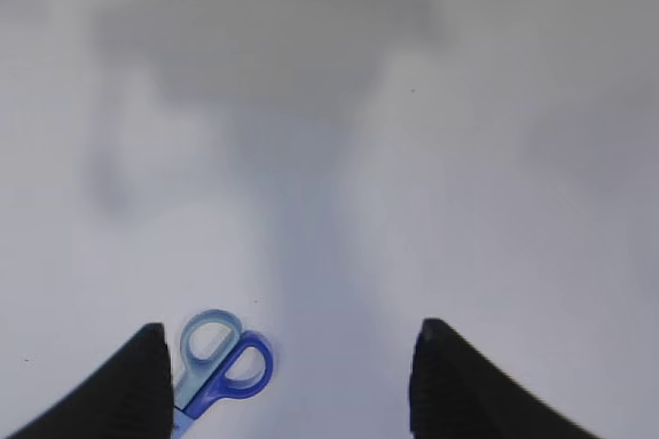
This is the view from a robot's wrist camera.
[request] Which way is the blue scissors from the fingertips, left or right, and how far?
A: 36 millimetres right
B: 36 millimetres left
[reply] B
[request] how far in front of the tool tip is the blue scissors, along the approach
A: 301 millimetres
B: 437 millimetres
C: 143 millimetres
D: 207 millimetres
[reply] C
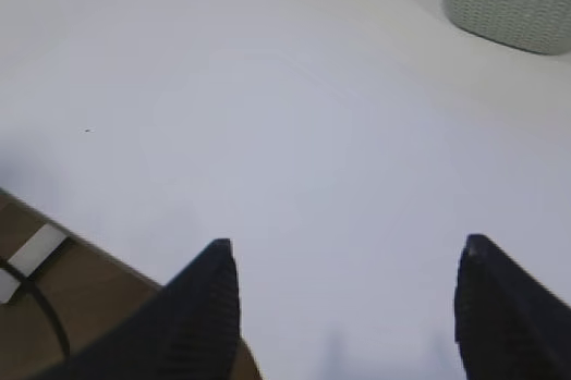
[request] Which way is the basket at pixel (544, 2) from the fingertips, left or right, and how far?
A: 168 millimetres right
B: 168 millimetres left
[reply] A
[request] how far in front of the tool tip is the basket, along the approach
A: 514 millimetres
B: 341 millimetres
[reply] B
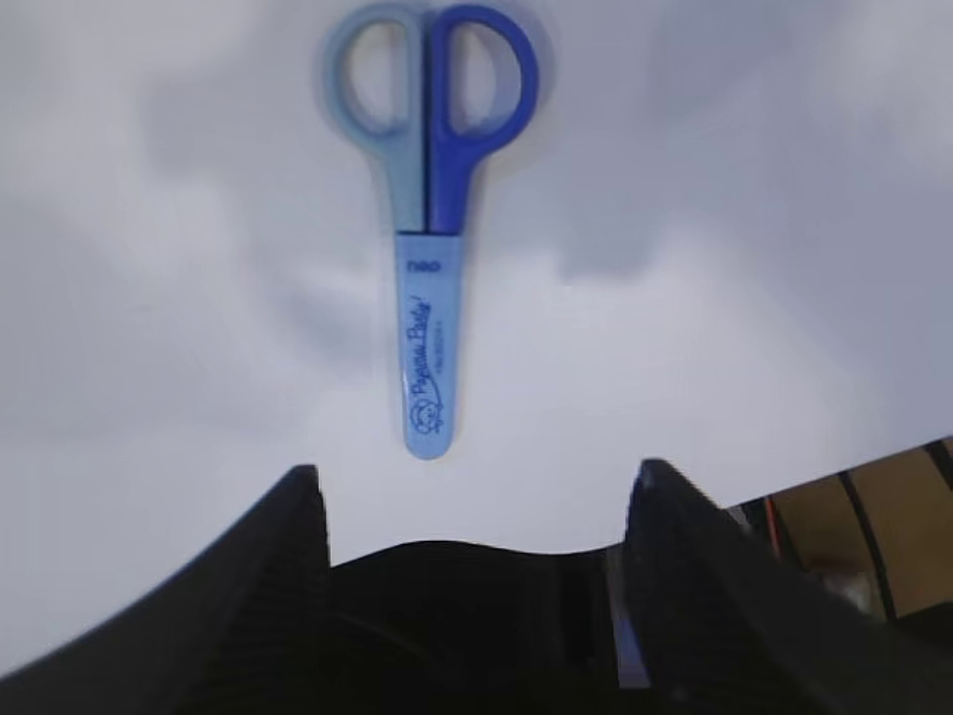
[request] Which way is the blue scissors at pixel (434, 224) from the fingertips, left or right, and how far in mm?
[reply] 8 millimetres left
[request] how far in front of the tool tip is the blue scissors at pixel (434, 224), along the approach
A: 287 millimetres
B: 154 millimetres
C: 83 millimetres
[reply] C
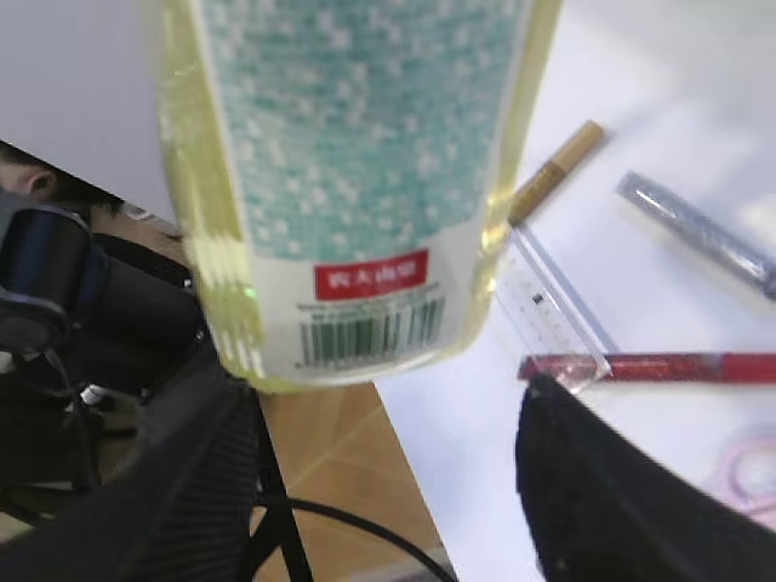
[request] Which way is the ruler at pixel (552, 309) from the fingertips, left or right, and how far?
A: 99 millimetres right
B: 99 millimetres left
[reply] A
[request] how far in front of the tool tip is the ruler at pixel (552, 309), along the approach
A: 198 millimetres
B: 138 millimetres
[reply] A
